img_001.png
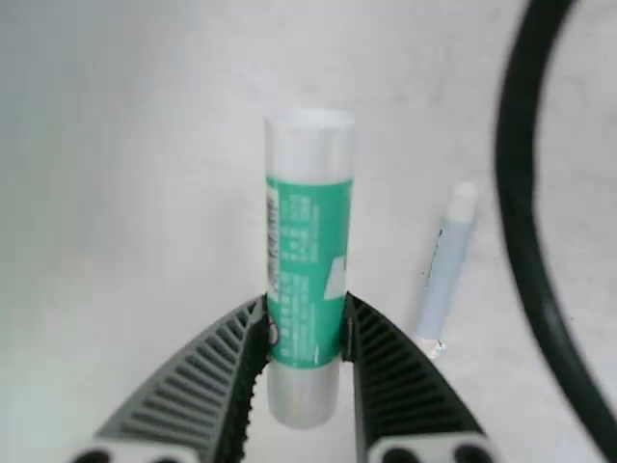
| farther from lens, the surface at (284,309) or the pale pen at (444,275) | the pale pen at (444,275) |
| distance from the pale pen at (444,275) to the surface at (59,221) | 19.6 centimetres |
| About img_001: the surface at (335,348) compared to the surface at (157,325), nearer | the surface at (335,348) |
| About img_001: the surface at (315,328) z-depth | 11.6 centimetres |
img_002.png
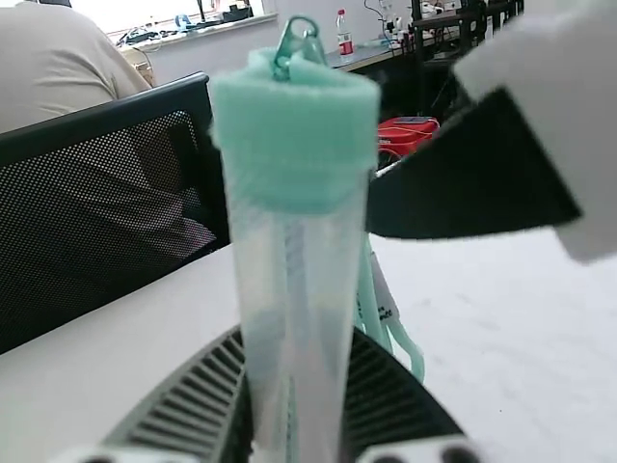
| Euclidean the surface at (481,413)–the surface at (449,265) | 11.2 centimetres |
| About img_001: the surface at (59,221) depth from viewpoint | 23.1 centimetres |
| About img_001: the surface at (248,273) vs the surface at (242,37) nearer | the surface at (242,37) |
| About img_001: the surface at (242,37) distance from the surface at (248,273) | 10.9 centimetres |
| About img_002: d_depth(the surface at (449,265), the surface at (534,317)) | 4.9 centimetres |
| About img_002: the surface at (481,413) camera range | 21.6 centimetres |
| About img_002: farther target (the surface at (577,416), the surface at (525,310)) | the surface at (525,310) |
